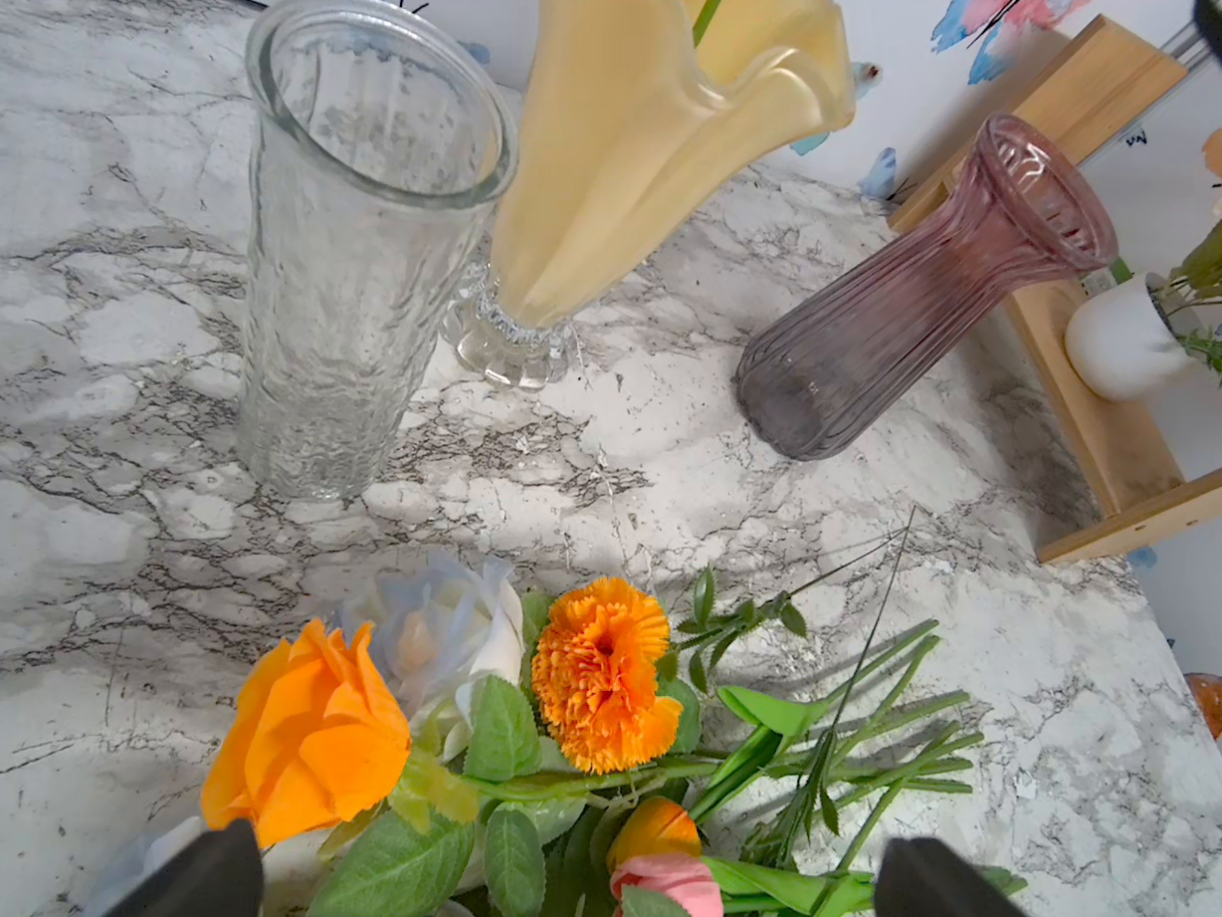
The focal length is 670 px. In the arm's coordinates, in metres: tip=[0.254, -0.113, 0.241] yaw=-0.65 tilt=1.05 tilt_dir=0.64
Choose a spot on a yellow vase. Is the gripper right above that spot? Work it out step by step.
Yellow vase: pixel (653, 112)
Going straight down, the gripper lands at: (370, 881)
Gap right in the picture ~ 0.044 m
Gap up in the picture ~ 0.221 m
Picture right, in the arm's axes = (cos(yaw), sin(yaw)) = (cos(-0.65), sin(-0.65)) = (0.796, -0.605)
Picture up, in the arm's axes = (-sin(yaw), cos(yaw)) = (0.605, 0.796)
Move = gap right * picture right + gap up * picture up = 0.044 * (0.796, -0.605) + 0.221 * (0.605, 0.796) = (0.169, 0.149) m
Goal = tip + move = (0.254, -0.113) + (0.169, 0.149) = (0.423, 0.036) m
Length of the move = sqrt(0.169**2 + 0.149**2) = 0.225 m
Lined up (within 0.02 m)? 0.225 >= 0.02, so no
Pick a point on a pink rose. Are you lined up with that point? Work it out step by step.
Pink rose: pixel (673, 875)
Going straight down, the gripper lands at: (370, 881)
Gap right in the picture ~ 0.107 m
Gap up in the picture ~ 0.002 m
Picture right, in the arm's axes = (cos(yaw), sin(yaw)) = (cos(-0.65), sin(-0.65)) = (0.796, -0.605)
Picture up, in the arm's axes = (-sin(yaw), cos(yaw)) = (0.605, 0.796)
Move = gap right * picture right + gap up * picture up = 0.107 * (0.796, -0.605) + 0.002 * (0.605, 0.796) = (0.086, -0.063) m
Goal = tip + move = (0.254, -0.113) + (0.086, -0.063) = (0.340, -0.176) m
Length of the move = sqrt(0.086**2 + (-0.063)**2) = 0.107 m
Lined up (within 0.02 m)? 0.107 >= 0.02, so no
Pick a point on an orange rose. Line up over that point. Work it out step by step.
Orange rose: pixel (314, 751)
Going straight down, the gripper lands at: (370, 881)
Gap right in the picture ~ -0.024 m
Gap up in the picture ~ 0.030 m
Picture right, in the arm's axes = (cos(yaw), sin(yaw)) = (cos(-0.65), sin(-0.65)) = (0.796, -0.605)
Picture up, in the arm's axes = (-sin(yaw), cos(yaw)) = (0.605, 0.796)
Move = gap right * picture right + gap up * picture up = -0.024 * (0.796, -0.605) + 0.030 * (0.605, 0.796) = (-0.001, 0.038) m
Goal = tip + move = (0.254, -0.113) + (-0.001, 0.038) = (0.253, -0.075) m
Length of the move = sqrt((-0.001)**2 + 0.038**2) = 0.038 m
Lined up to begin with (within 0.02 m)? 0.038 >= 0.02, so no
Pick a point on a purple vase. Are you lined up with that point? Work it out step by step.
Purple vase: pixel (1018, 228)
Going straight down, the gripper lands at: (370, 881)
Gap right in the picture ~ 0.251 m
Gap up in the picture ~ 0.260 m
Picture right, in the arm's axes = (cos(yaw), sin(yaw)) = (cos(-0.65), sin(-0.65)) = (0.796, -0.605)
Picture up, in the arm's axes = (-sin(yaw), cos(yaw)) = (0.605, 0.796)
Move = gap right * picture right + gap up * picture up = 0.251 * (0.796, -0.605) + 0.260 * (0.605, 0.796) = (0.357, 0.055) m
Goal = tip + move = (0.254, -0.113) + (0.357, 0.055) = (0.611, -0.058) m
Length of the move = sqrt(0.357**2 + 0.055**2) = 0.361 m
Lined up (within 0.02 m)? 0.361 >= 0.02, so no
